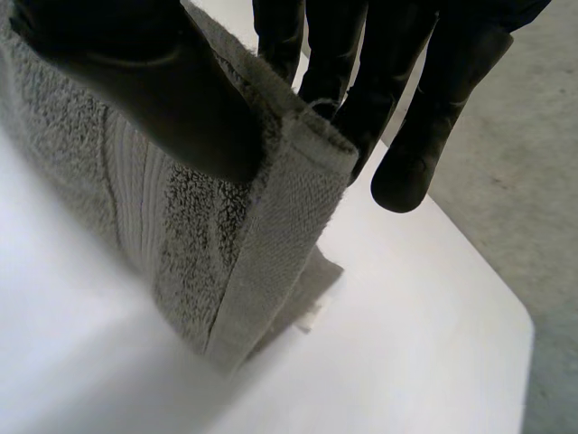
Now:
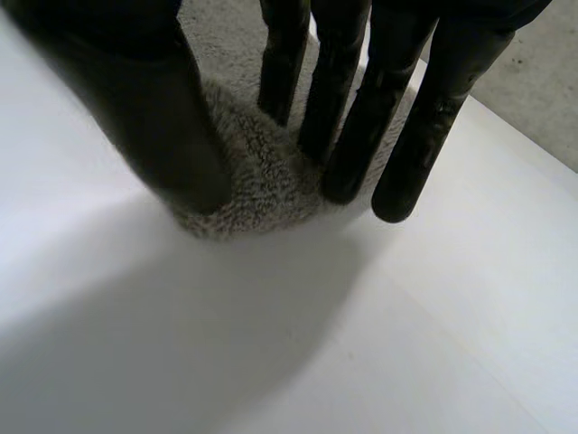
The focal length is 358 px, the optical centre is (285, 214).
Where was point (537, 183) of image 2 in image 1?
[382, 214]
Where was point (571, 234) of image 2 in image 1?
[380, 256]
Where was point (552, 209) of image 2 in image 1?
[379, 235]
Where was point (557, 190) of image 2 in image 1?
[401, 220]
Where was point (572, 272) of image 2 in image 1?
[353, 282]
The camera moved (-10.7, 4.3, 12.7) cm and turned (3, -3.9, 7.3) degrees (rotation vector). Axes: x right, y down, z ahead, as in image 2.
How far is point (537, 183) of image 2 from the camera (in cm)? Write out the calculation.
Match in image 1: (382, 214)
Lens distortion: small
With the camera's turn undone = (382, 214) rotated by (-3, 3.9, -7.3) degrees = (409, 219)
Parallax in x = 409 − 537 = -128 px
Pixels from centre = 409 − 285 = 124 px
Depth = (focal length × move right − pixels from centre × move ahead) / parallax = (358 × (-10.7) − 124 × 12.7) / (-128) = (-3830.6 − 1574.8) / (-128) = -5405.4 / (-128) = 42.2 cm
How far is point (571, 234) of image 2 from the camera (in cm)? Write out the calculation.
Match in image 1: (380, 256)
Lens distortion: small
With the camera's turn undone = (380, 256) rotated by (-3, 3.9, -7.3) degrees = (413, 262)
Parallax in x = 413 − 571 = -158 px
Pixels from centre = 413 − 285 = 128 px
Depth = (focal length × move right − pixels from centre × move ahead) / parallax = (358 × (-10.7) − 128 × 12.7) / (-158) = (-3830.6 − 1625.6) / (-158) = -5456.2 / (-158) = 34.5 cm
